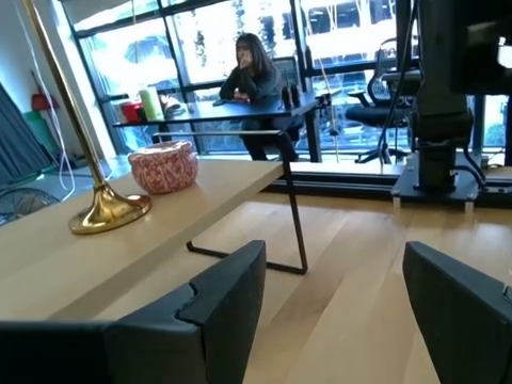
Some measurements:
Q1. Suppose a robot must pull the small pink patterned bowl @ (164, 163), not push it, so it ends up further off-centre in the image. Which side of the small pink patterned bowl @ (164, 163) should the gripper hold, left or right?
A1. left

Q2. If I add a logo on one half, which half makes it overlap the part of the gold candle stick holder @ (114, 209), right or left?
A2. left

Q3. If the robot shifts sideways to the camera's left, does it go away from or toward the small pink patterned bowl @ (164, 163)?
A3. toward

